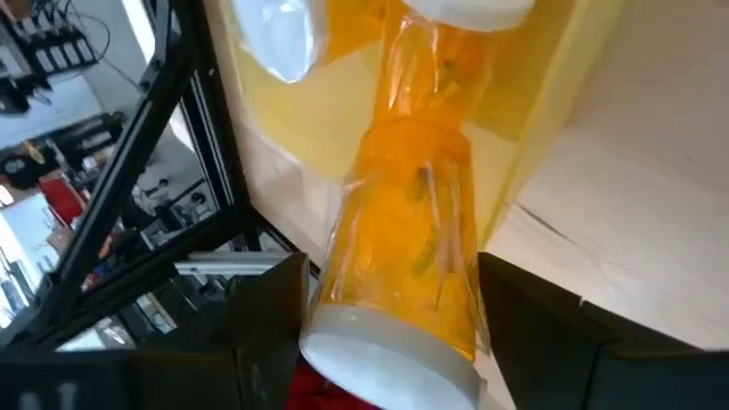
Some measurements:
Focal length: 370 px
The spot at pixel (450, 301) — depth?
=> Roughly 83 millimetres
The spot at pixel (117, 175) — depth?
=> Roughly 298 millimetres
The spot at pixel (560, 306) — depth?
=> Roughly 72 millimetres
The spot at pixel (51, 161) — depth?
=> Roughly 3261 millimetres
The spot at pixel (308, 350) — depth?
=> Roughly 85 millimetres
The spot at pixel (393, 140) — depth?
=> Roughly 97 millimetres
